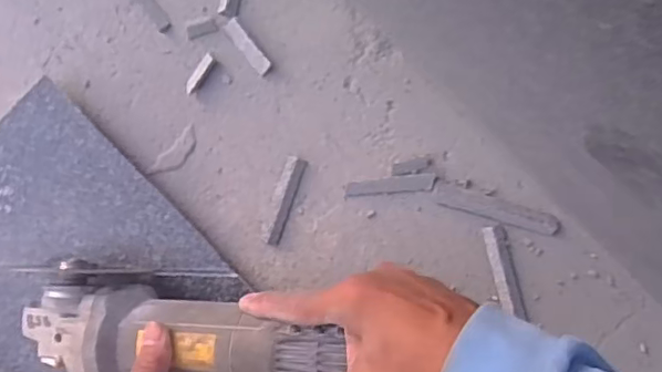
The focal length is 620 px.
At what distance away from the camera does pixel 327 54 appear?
502 mm

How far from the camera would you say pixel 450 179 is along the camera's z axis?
19.23 inches

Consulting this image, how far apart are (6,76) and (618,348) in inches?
21.26

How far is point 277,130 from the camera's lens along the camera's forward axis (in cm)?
50.2

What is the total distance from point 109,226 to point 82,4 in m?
0.19

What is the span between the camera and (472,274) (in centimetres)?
48.9

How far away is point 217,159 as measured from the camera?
506 millimetres

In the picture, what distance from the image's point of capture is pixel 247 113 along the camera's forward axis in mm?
505

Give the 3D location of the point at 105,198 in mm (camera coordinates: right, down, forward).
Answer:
(-177, 10, 490)

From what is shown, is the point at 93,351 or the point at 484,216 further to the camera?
the point at 484,216

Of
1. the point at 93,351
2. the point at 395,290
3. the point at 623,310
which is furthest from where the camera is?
the point at 623,310

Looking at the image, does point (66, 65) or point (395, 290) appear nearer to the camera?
point (395, 290)

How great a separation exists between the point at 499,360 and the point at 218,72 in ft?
1.05

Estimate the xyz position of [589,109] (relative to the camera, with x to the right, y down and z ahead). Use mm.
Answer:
(117, -35, 284)

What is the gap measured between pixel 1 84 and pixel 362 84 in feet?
0.99

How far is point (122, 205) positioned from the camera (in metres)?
0.49

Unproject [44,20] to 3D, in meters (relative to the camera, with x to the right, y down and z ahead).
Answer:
(-0.239, -0.138, 0.521)

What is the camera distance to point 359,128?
1.630ft

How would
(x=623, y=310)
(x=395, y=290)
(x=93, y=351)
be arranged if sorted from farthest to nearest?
(x=623, y=310), (x=93, y=351), (x=395, y=290)

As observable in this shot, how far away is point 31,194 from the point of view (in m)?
0.50

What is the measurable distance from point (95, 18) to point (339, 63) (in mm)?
206

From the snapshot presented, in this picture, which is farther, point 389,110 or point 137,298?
point 389,110
